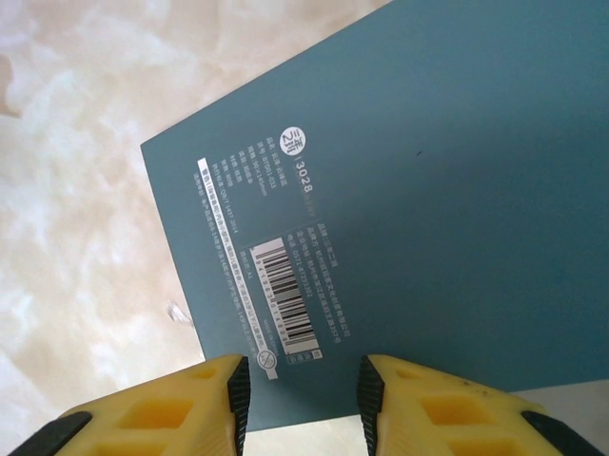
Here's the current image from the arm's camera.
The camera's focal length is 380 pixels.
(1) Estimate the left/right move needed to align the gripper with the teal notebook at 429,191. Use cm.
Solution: 2.9 cm to the right, approximately.
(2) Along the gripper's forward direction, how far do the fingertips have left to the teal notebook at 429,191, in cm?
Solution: Estimated 1.6 cm.
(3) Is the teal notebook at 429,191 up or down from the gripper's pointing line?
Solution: It's up.
